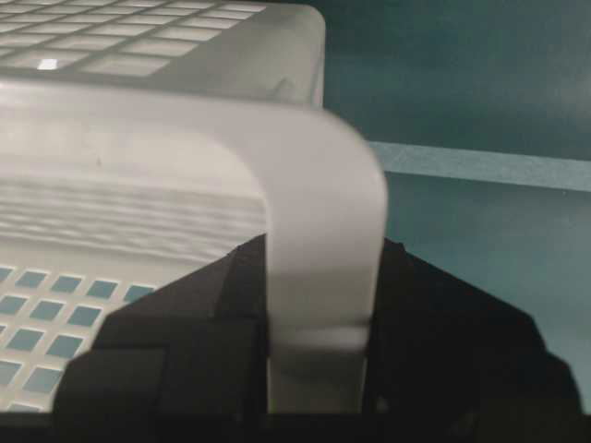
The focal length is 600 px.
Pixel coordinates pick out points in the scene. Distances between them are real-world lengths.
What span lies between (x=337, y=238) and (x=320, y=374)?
29 millimetres

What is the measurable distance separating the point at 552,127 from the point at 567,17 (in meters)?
0.037

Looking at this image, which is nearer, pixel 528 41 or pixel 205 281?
pixel 205 281

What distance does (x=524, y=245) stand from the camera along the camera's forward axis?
0.752 feet

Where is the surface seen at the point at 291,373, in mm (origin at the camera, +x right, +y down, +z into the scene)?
(0, 27, 112)

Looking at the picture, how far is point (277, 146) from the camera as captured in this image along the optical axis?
0.091 meters

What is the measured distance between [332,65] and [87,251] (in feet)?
0.441

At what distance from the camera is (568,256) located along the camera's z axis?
22.8 centimetres

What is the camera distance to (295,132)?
9.0cm

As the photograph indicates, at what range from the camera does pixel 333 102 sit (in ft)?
0.700

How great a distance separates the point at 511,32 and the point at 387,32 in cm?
3.9

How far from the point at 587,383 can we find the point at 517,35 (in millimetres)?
157

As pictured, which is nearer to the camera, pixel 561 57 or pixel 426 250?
pixel 561 57

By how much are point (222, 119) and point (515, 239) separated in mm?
170

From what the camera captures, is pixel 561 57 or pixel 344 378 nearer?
pixel 344 378

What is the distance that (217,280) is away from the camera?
11.1 cm

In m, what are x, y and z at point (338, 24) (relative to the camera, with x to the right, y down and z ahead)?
(0.015, -0.068, 0.198)

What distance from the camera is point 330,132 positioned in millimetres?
90

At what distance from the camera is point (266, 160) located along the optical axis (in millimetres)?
92

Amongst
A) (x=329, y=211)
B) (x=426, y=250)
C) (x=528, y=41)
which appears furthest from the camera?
(x=426, y=250)

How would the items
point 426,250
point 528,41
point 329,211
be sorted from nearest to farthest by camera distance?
point 329,211
point 528,41
point 426,250

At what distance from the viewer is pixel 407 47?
198mm

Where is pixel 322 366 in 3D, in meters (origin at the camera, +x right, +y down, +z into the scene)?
(0.006, 0.025, 0.111)
